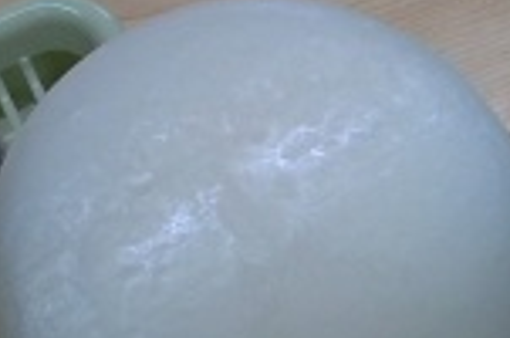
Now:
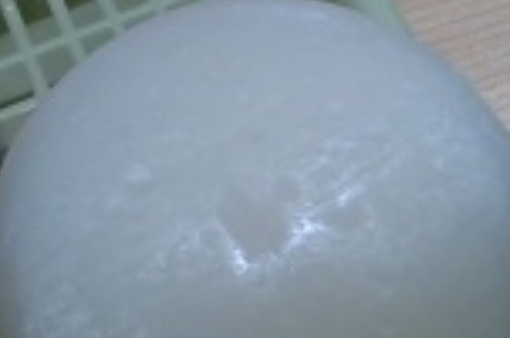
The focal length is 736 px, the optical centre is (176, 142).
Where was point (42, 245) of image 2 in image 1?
moved
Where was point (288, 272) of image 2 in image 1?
moved
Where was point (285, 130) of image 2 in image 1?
moved
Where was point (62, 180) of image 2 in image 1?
moved
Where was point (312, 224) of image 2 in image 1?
moved
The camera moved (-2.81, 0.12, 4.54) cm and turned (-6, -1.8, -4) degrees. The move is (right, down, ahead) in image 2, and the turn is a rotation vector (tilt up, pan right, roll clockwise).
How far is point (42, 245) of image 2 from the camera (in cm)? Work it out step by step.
Same point in image 1: it moved, so can't triangulate
Estimated depth ≈ 7.3 cm
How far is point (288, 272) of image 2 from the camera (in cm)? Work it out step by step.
Same point in image 1: it moved, so can't triangulate
Estimated depth ≈ 6.8 cm
